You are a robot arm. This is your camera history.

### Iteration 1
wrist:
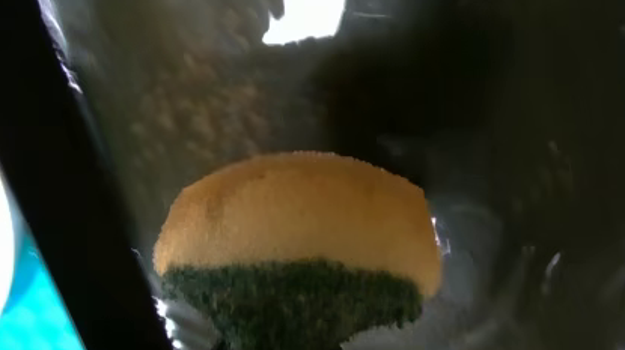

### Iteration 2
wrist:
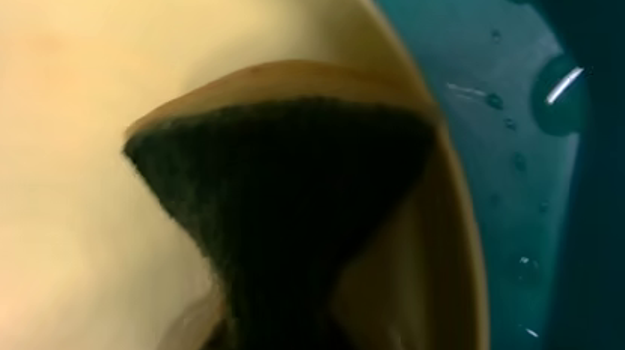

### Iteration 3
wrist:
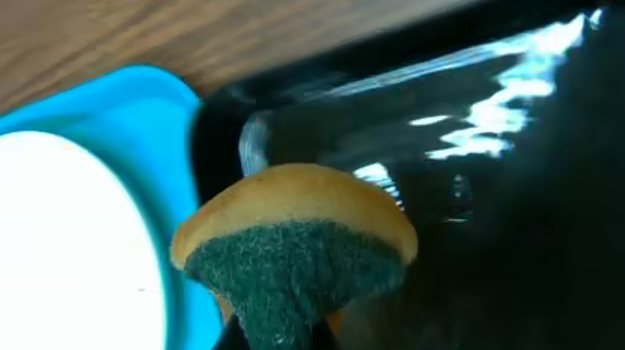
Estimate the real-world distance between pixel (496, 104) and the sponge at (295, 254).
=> Looks like 5.7 inches.
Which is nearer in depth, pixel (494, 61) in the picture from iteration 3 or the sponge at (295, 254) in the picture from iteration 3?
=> That's the sponge at (295, 254) in the picture from iteration 3.
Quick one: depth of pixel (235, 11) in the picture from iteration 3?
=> 9.5 inches from the camera.
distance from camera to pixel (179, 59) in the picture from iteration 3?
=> Somewhere near 9.9 inches.
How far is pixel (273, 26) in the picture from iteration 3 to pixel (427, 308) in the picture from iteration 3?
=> ~5.8 inches
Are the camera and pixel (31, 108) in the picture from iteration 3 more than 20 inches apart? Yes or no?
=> no
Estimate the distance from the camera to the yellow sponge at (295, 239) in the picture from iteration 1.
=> 3.0 inches, roughly.
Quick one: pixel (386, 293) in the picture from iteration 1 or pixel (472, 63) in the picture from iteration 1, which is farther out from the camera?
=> Pixel (472, 63) in the picture from iteration 1 sits farther back.
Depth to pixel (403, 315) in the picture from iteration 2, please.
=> Somewhere near 4.0 inches.
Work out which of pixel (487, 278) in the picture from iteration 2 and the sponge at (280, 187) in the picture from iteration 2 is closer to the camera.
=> The sponge at (280, 187) in the picture from iteration 2 is nearer the lens.
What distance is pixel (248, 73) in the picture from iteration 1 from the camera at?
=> The camera is 6.0 inches from pixel (248, 73) in the picture from iteration 1.
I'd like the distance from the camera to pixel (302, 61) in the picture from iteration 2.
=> It's about 3.8 inches away.
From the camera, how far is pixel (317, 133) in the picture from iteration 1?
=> 6.2 inches or so.
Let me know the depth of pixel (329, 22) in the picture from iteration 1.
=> Close to 5.6 inches.
